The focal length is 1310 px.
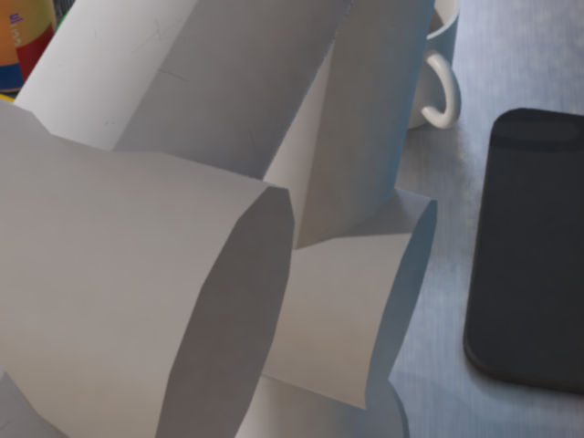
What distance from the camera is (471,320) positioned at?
2.671ft

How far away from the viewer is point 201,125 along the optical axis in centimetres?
37.1

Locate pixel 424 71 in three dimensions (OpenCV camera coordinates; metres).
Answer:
(0.089, -0.099, 0.879)

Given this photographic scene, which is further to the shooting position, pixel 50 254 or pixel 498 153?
pixel 498 153

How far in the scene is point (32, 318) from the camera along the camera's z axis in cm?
32.9

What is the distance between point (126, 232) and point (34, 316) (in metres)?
0.031

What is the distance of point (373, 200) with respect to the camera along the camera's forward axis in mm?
560

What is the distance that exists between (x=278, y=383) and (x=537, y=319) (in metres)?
0.251

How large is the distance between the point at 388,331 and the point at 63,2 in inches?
19.87

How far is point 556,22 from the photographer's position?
98.4 centimetres

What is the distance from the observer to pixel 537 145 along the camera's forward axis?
899 mm

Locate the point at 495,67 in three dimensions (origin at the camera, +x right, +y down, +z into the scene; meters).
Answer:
(0.149, -0.111, 0.956)

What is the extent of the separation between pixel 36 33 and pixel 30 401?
0.614 meters

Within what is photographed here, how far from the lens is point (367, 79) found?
523 mm

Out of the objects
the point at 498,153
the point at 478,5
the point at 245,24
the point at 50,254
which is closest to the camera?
the point at 50,254

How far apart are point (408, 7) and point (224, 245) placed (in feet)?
0.704

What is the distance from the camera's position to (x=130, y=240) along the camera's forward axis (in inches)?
13.09

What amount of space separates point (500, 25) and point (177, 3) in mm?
638

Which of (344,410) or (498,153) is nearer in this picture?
(344,410)

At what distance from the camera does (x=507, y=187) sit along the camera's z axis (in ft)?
2.878

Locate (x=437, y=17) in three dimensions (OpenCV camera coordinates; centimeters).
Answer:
(10.3, -14.2, 92.2)

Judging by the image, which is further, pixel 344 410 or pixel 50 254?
pixel 344 410

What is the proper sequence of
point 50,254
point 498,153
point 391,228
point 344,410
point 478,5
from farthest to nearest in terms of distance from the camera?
point 478,5 → point 498,153 → point 344,410 → point 391,228 → point 50,254
